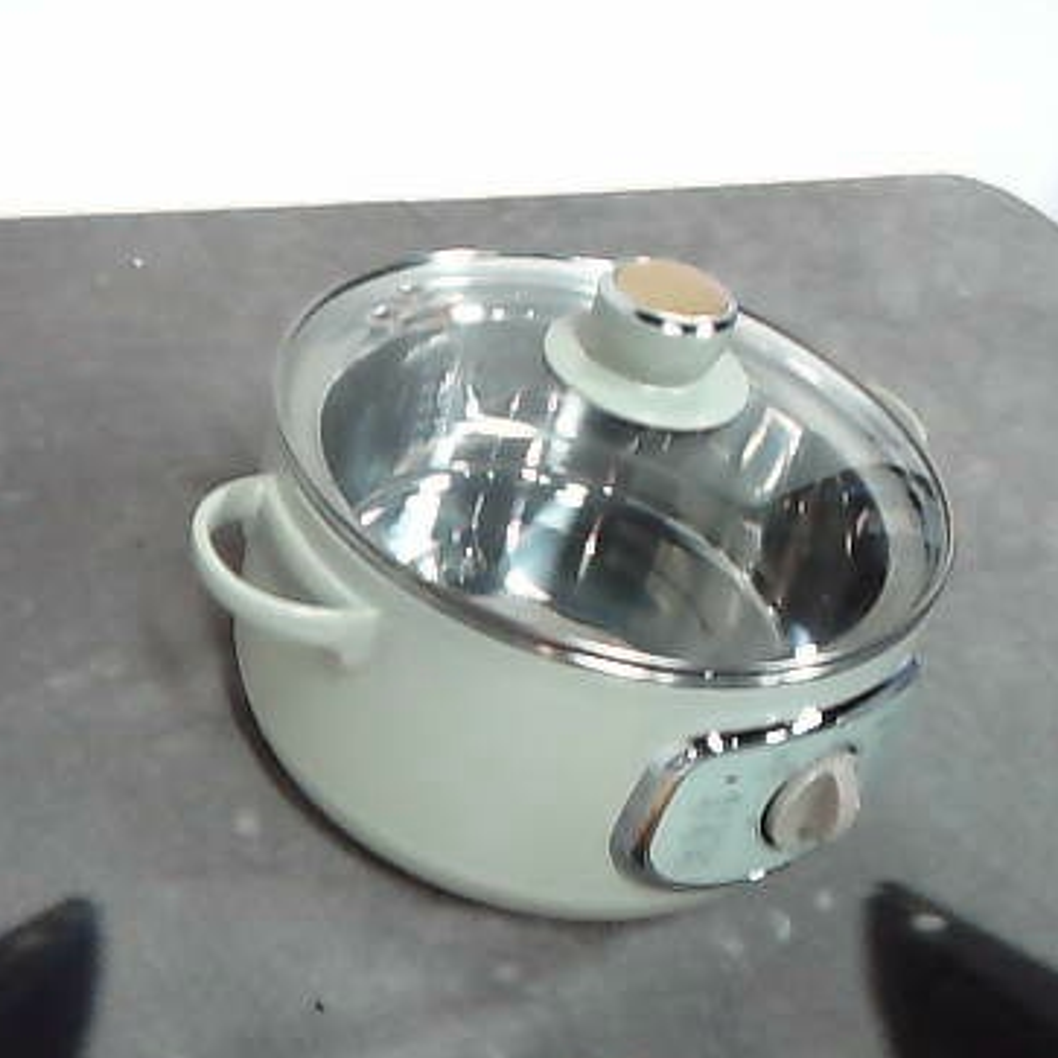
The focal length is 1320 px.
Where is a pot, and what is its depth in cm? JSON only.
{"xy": [584, 590], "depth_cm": 56.9}
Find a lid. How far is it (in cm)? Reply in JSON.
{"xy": [797, 526], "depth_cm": 53.2}
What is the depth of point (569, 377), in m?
0.423
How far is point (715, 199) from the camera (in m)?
0.967
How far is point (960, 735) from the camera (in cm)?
59.4
